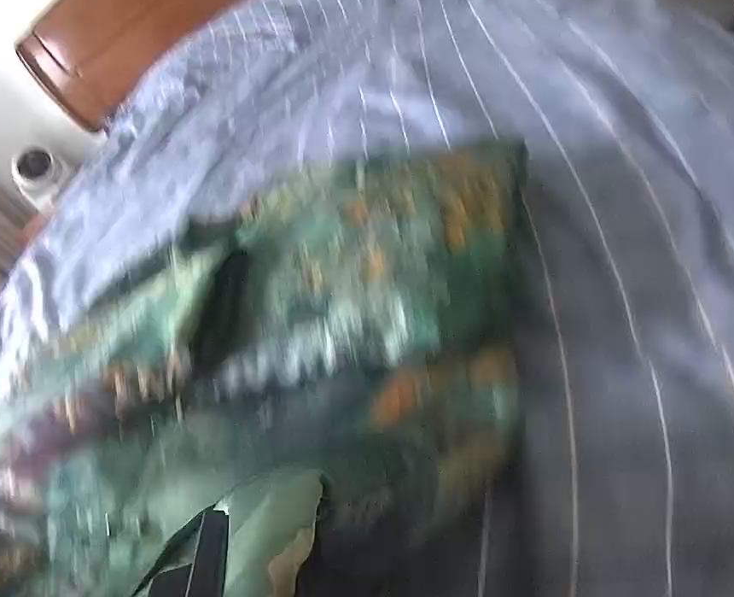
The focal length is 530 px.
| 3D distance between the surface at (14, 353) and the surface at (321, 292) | 0.70 meters |
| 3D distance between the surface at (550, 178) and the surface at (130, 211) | 0.80 meters |
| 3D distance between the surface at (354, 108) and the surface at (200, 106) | 0.72 meters |
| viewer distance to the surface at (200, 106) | 1.25 meters |
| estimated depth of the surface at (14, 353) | 0.75 meters |
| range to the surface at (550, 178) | 0.40 meters |
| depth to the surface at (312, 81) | 0.91 meters |
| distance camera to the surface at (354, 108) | 0.70 meters |
